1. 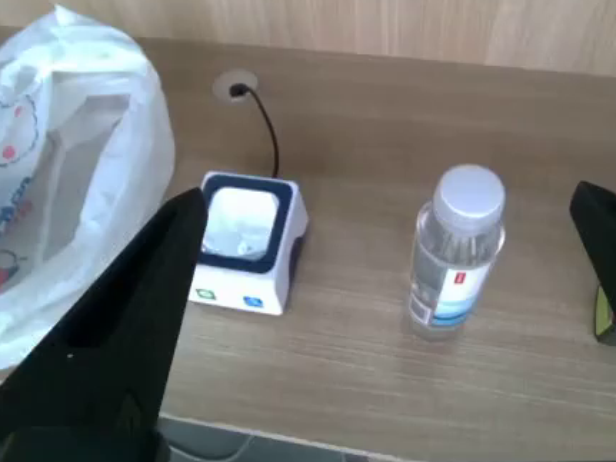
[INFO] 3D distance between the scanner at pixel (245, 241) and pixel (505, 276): 25.7 cm
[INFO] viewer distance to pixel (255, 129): 56.9 cm
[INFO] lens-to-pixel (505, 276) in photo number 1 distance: 44.9 cm
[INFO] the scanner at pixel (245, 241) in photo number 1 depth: 45.0 cm
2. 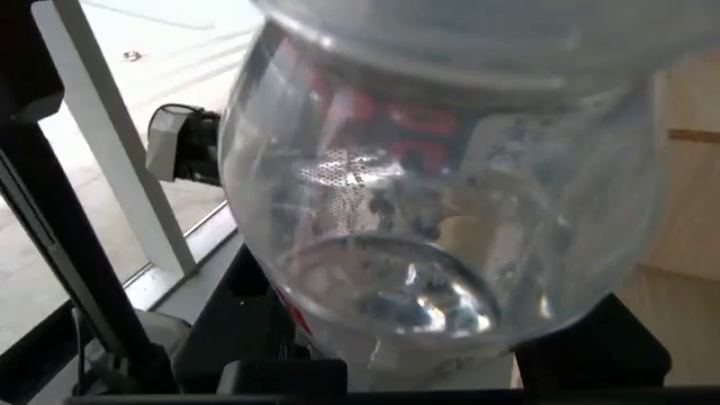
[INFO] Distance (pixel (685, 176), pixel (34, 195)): 77.1 cm
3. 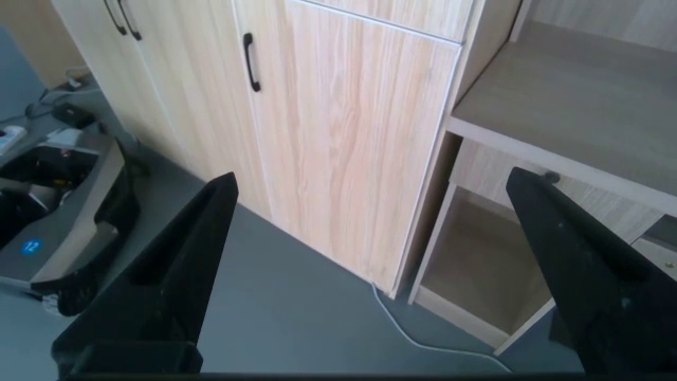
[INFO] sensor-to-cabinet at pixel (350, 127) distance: 66.8 cm
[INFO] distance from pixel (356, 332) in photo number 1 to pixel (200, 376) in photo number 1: 14.4 cm
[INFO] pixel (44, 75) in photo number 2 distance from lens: 20.1 cm
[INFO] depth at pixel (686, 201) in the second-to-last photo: 56.7 cm
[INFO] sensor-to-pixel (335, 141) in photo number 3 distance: 71.4 cm
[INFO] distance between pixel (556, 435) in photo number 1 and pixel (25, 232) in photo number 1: 55.1 cm
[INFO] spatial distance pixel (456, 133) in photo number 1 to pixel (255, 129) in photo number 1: 24.2 cm
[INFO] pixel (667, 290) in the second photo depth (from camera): 59.5 cm
